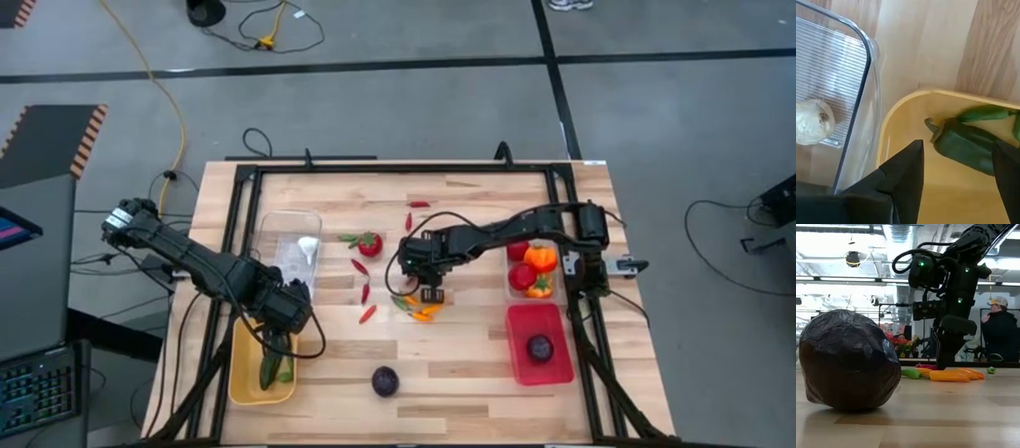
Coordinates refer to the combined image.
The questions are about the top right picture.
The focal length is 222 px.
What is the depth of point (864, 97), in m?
0.233
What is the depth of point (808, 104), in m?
0.201
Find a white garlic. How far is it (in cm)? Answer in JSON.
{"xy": [807, 121], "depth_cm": 19.5}
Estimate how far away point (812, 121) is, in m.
0.197
